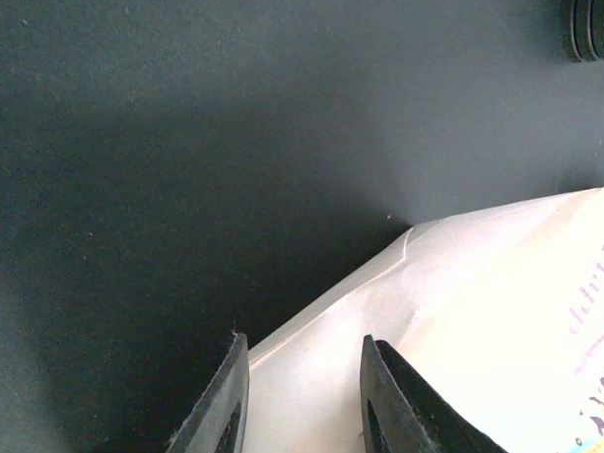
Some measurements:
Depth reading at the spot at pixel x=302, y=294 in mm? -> I'd estimate 195 mm.
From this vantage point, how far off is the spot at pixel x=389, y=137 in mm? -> That's 208 mm.
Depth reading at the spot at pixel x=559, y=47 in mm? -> 306 mm from the camera.
